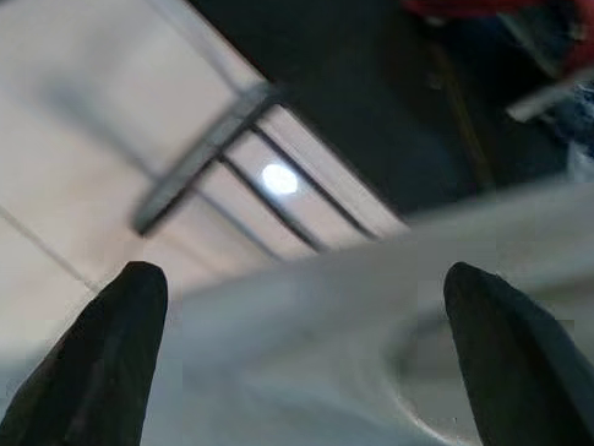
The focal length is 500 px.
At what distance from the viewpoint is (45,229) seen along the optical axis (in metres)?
0.74

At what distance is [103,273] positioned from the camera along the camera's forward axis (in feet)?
2.54

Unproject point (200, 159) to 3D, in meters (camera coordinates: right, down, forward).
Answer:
(-0.155, -0.100, 0.780)

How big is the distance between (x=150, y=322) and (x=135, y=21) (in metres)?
0.98

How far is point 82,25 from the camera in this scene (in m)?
0.86

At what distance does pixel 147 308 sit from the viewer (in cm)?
9.0

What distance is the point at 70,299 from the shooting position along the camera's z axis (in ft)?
2.40

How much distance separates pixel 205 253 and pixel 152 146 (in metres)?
0.22

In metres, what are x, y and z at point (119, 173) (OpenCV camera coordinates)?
(-0.306, -0.085, 0.828)

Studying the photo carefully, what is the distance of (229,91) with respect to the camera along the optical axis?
103.7 cm

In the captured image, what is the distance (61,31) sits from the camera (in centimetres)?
84.0

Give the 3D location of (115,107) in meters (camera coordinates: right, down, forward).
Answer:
(-0.323, -0.206, 0.856)

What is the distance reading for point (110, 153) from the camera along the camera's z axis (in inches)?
32.59

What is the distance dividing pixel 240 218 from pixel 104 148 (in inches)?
11.24

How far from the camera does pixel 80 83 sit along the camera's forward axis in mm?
831

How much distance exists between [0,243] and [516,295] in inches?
30.24

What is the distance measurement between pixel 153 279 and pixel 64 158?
77.9cm
